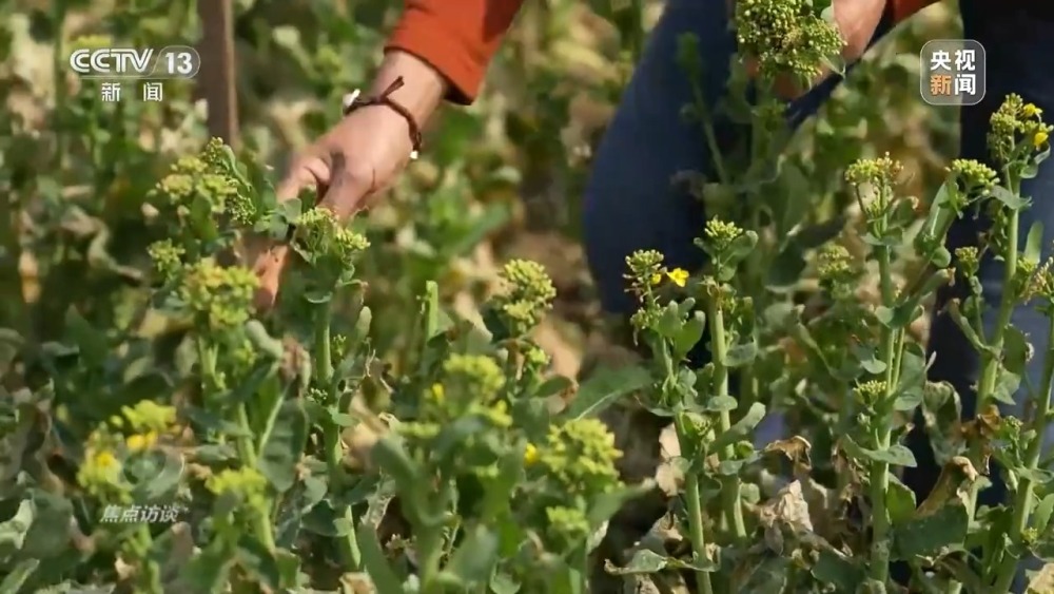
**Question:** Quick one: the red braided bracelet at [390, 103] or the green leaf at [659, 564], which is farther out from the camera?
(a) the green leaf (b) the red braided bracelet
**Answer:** (b) the red braided bracelet

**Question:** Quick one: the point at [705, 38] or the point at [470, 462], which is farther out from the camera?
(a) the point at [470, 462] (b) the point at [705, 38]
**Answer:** (b) the point at [705, 38]

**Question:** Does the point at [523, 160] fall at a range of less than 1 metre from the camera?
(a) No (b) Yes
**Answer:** (a) No

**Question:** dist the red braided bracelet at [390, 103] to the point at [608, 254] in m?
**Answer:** 0.3 metres

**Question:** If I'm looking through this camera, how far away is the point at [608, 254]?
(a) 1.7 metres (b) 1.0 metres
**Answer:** (a) 1.7 metres

